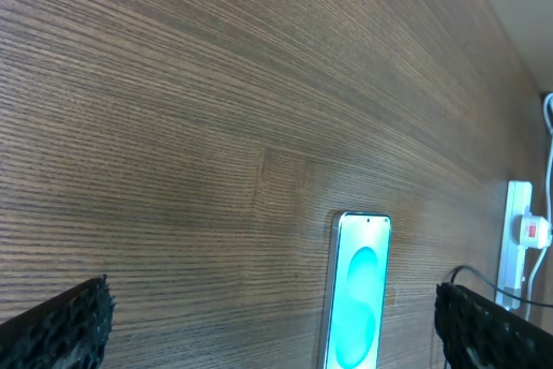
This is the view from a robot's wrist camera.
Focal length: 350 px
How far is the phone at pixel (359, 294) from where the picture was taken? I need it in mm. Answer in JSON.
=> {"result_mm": 266}
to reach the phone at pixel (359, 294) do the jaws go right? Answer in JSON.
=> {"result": true}
